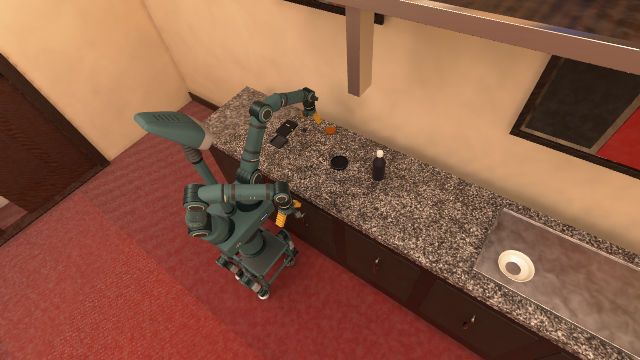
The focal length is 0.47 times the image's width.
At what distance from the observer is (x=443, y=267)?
4.934ft

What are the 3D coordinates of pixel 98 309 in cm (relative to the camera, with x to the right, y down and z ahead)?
(-176.2, 103.0, 248.2)

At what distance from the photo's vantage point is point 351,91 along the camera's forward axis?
1.344 metres

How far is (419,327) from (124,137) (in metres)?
3.504

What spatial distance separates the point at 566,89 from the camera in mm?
1332

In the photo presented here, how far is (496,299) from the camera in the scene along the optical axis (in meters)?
1.397

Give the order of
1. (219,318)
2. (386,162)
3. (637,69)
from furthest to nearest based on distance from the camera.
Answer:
(219,318)
(386,162)
(637,69)

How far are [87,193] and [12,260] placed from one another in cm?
80.8

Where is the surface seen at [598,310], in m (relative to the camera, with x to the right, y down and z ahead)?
(1.183, 0.554, 1.325)

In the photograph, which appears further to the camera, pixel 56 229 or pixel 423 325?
pixel 56 229

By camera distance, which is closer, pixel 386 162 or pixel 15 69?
pixel 386 162

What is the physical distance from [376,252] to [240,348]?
1.242 metres

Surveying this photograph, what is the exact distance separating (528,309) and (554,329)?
4.31 inches

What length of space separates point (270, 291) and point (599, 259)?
2.010 metres

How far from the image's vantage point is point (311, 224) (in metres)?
2.183

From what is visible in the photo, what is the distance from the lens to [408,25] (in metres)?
1.601

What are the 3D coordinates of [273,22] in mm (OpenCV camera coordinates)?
(-324, -1099, 2177)

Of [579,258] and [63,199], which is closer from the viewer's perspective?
[579,258]

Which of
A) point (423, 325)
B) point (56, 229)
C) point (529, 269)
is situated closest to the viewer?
point (529, 269)

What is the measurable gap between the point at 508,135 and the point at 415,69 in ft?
2.038

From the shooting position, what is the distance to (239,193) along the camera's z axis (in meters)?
1.225

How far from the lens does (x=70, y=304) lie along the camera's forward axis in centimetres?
252.9

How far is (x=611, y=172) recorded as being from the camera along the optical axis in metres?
1.504
